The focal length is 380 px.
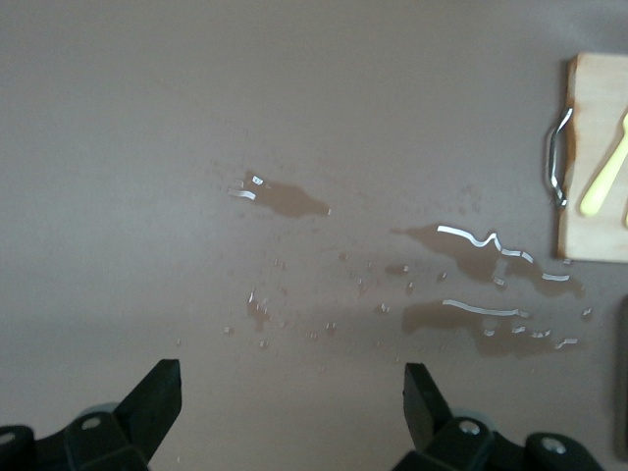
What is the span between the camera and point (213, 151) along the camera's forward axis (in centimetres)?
42.9

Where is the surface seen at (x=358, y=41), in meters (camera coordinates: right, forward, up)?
(0.048, 0.436, 0.228)

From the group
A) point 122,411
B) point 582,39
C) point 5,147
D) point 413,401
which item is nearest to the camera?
point 122,411

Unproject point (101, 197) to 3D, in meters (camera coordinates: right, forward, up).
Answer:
(-0.241, 0.423, 0.047)

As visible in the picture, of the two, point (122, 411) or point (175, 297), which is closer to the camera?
point (122, 411)

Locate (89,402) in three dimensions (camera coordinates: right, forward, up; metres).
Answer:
(-0.256, 0.425, -0.184)

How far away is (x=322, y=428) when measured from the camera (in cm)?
43.8

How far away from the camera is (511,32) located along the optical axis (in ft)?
1.458

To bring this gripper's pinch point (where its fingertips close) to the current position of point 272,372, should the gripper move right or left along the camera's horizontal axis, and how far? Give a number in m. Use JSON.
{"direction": "left", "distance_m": 0.041}

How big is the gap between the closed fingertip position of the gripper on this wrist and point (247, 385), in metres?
0.297

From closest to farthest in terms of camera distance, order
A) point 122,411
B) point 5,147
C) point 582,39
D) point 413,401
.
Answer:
1. point 122,411
2. point 413,401
3. point 5,147
4. point 582,39

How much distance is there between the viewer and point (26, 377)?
1.381 feet

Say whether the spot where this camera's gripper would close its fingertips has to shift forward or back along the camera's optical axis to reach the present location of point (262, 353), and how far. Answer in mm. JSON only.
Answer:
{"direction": "forward", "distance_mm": 270}

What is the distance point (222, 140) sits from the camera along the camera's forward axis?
429mm

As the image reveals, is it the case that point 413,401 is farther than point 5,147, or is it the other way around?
point 5,147

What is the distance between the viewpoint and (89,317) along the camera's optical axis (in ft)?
1.390

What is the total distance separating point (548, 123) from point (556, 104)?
0.025 meters

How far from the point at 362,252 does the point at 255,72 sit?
239mm

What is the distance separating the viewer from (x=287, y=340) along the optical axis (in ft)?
1.427

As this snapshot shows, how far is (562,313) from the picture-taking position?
45.1 centimetres

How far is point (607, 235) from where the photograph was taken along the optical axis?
17.17 inches

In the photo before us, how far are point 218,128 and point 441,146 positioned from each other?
25.7 cm

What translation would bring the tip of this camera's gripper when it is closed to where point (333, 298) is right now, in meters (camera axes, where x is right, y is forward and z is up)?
(0.029, 0.273, -0.006)

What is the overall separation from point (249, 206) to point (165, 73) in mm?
178

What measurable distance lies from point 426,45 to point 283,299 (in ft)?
1.110

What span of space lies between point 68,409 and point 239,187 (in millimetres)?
315

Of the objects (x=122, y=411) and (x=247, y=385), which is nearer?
(x=122, y=411)
